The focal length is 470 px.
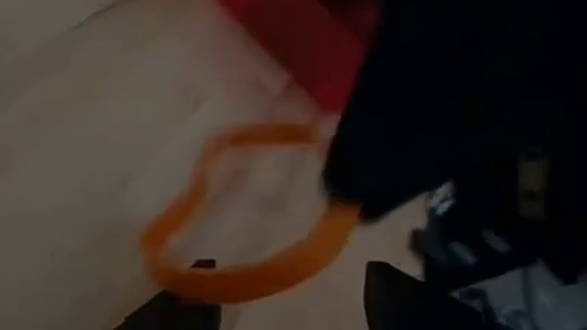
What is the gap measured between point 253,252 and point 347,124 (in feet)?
0.707

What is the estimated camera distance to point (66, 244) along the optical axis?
0.715ft

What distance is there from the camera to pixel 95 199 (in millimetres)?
242

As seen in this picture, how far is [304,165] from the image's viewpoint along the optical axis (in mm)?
395

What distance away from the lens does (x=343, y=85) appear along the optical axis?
0.429 m

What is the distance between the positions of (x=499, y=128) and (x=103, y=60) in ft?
0.850

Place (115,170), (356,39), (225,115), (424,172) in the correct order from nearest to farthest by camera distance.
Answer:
(424,172) → (115,170) → (225,115) → (356,39)

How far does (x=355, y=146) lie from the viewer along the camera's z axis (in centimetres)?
9.8

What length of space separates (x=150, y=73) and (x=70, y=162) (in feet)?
0.334

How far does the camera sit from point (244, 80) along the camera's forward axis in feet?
1.299

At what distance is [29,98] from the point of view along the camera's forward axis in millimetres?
246

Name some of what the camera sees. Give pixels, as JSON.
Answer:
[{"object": "orange rubber band", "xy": [239, 223]}]

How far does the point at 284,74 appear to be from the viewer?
0.442m

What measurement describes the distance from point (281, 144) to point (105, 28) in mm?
156

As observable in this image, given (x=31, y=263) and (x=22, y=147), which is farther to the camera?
(x=22, y=147)

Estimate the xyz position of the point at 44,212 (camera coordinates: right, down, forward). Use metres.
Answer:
(-0.122, 0.023, 0.219)

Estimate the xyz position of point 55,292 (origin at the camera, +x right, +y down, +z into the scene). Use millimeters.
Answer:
(-109, 58, 203)

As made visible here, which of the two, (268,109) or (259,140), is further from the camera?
(268,109)
